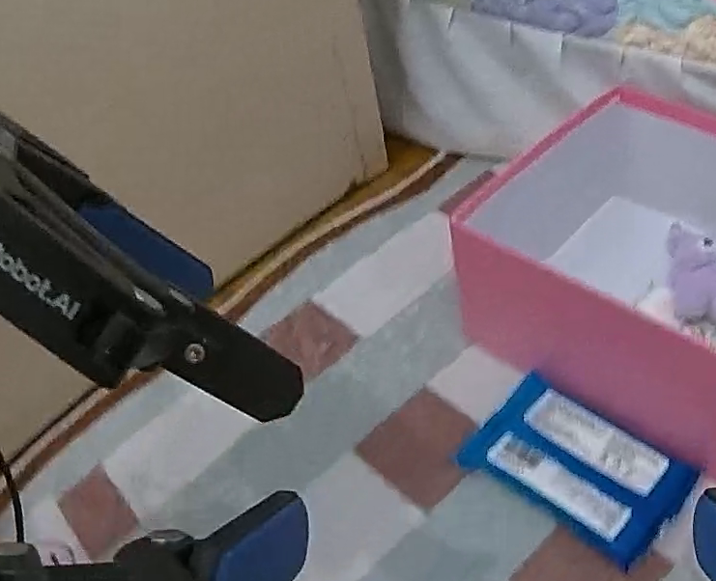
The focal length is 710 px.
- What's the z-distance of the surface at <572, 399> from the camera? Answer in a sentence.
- From the lens, the surface at <572, 399> is about 443 mm away.
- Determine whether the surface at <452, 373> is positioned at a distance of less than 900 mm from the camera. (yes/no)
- Yes
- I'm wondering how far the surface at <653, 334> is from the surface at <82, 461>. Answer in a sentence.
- The vector from the surface at <82, 461> to the surface at <653, 334> has a length of 401 mm.
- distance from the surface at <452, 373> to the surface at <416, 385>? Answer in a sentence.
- The estimated distance from the surface at <416, 385> to the surface at <452, 373> is 26 mm.
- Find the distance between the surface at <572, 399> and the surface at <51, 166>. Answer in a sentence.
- The surface at <51, 166> lies at a distance from the surface at <572, 399> of about 343 mm.
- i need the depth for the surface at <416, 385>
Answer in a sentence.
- The image puts the surface at <416, 385> at a depth of 483 mm.
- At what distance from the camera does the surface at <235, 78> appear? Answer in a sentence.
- By my estimate, the surface at <235, 78> is 515 mm from the camera.
